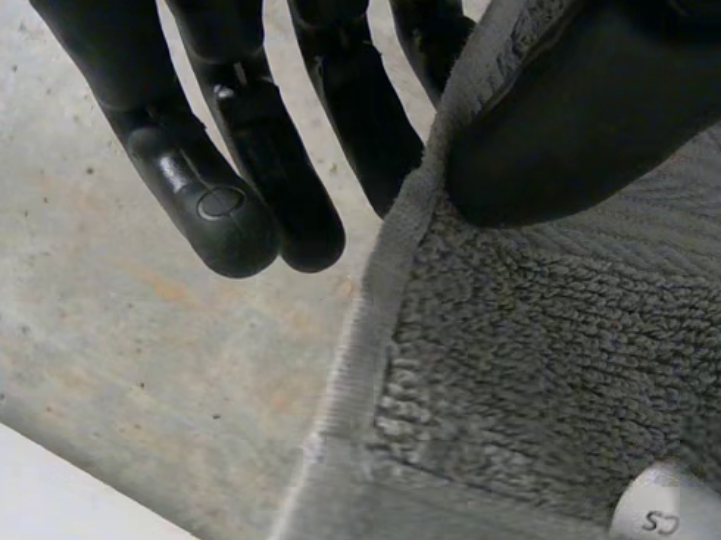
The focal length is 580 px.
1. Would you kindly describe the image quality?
Fairly clear, slightly soft and grainy
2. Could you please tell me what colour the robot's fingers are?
The robot's fingers are black.
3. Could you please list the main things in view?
Robotic hand, textured cloth, mottled surface, white objects at the edges
4. The point at (x=15, y=315) and the concrete floor at (x=74, y=305): distance in cm? Leave out the unit.
6.6
5. Camera-to-concrete floor at (x=74, y=305) range in cm? Leave out the unit.
68.1
6. So how far away from us is the point at (x=28, y=322) in this picture in cm? Leave out the unit.
68.1
